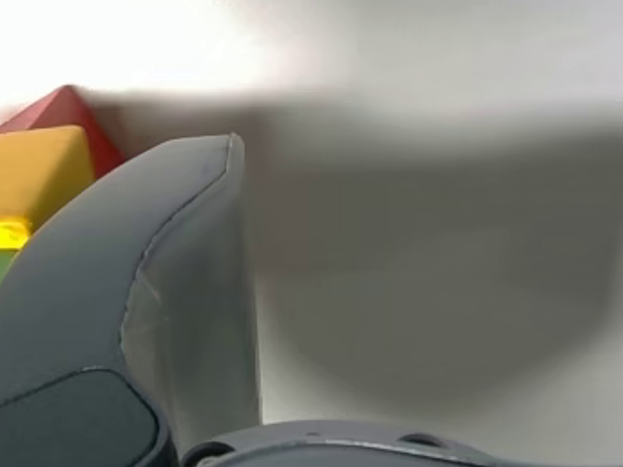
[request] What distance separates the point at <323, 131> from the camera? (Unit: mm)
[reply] It's roughly 180 mm from the lens.
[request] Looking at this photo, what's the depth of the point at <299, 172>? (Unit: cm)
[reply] Looks like 18.4 cm.
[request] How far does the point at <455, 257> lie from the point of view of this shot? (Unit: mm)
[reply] Roughly 201 mm.
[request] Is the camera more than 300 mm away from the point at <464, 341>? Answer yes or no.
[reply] No
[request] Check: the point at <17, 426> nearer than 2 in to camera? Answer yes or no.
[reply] No
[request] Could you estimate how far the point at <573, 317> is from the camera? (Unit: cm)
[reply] 21.4 cm from the camera.
